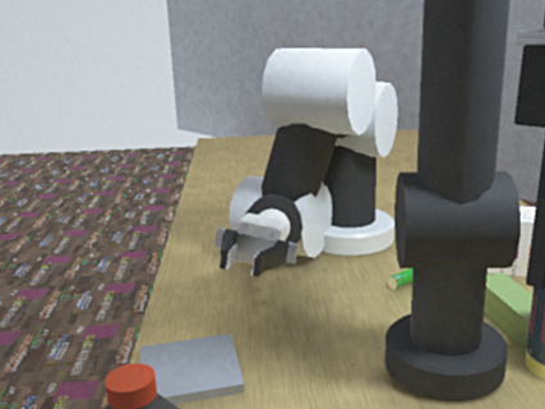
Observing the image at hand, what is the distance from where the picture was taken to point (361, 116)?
0.76 m

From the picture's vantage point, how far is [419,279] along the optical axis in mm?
557

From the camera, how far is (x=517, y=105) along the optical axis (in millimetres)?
245

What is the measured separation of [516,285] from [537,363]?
0.13 m

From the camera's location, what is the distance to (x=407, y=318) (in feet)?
2.06

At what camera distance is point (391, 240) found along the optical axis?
2.962 feet

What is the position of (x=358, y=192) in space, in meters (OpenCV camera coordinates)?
(0.127, -0.018, 0.875)

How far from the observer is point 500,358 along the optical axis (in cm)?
55.2

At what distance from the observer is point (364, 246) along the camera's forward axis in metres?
0.87

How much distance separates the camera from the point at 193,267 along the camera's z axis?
0.86 m

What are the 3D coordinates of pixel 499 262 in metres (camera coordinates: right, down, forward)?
(0.204, 0.052, 0.523)

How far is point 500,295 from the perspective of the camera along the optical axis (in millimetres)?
667

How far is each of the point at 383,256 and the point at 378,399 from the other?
0.34m

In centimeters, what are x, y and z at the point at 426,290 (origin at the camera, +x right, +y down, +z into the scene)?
(14.5, 8.1, 54.9)

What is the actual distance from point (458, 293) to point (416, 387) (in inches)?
3.92
